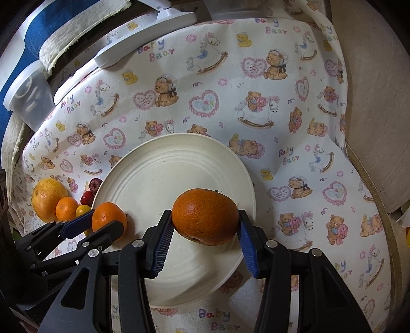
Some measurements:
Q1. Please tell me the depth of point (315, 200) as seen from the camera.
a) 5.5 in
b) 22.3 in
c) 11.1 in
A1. a

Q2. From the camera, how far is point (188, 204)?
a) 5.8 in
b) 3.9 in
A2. b

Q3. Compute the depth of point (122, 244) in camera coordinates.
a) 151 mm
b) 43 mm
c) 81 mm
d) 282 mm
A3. a

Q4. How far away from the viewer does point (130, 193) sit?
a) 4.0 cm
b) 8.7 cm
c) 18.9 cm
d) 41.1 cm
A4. c

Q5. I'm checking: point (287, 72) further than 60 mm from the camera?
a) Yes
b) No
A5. a

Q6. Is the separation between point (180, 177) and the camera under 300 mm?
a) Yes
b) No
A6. a

